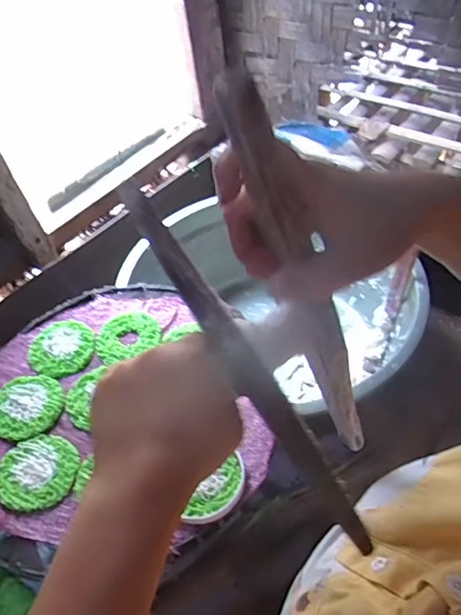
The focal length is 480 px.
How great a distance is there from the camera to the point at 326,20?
0.798 metres

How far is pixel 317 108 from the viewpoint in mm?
961

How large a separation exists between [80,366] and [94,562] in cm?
38.4

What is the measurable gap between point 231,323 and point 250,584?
0.431 meters

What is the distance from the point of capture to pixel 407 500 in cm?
33.1

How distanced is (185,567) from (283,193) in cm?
48.5

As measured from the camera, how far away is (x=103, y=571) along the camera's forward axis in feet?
0.735

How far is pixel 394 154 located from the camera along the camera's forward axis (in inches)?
36.38

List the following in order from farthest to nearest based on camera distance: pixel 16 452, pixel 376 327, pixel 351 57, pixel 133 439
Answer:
pixel 351 57 > pixel 376 327 > pixel 16 452 > pixel 133 439

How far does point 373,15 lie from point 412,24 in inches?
2.40

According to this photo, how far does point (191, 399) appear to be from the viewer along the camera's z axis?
0.264 metres

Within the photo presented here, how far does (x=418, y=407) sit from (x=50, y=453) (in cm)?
55.7

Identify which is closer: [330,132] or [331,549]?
[331,549]

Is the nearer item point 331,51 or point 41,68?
point 331,51

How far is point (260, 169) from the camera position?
0.708ft

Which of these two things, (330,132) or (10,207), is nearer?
(10,207)

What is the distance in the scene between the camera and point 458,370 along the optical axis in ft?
2.498

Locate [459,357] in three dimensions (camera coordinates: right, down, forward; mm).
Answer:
(361, 79, 757)

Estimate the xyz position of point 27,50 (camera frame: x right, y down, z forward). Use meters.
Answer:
(-0.434, -0.550, 1.027)

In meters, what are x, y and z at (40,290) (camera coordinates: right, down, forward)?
(-0.296, -0.026, 0.747)

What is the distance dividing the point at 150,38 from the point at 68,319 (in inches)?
24.70

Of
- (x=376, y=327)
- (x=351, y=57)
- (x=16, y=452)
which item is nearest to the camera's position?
(x=16, y=452)

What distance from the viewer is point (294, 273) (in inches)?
10.00
